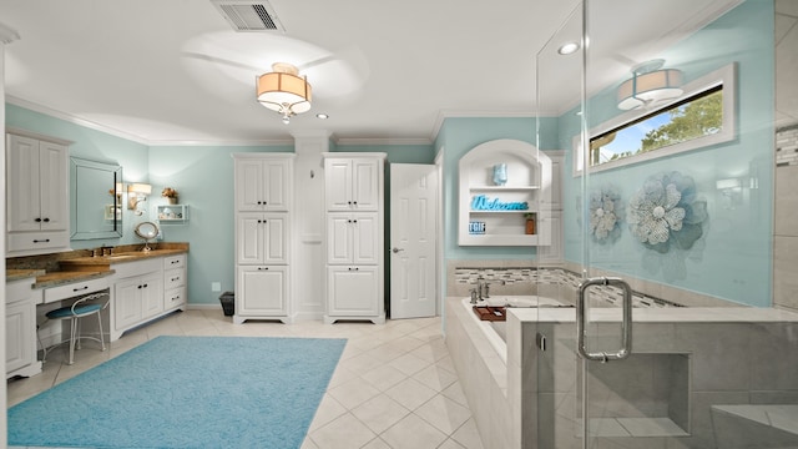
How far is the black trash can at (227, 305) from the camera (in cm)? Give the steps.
Endpoints: (227, 291), (227, 316)
Physical span ≈ 34.1 cm
Span in the image = 316 − 291 = 25 px
Focal length ≈ 290 px
Distance = focal length × physical span ÷ span in the image = 290 × 34.1 ÷ 25 = 395.6 cm
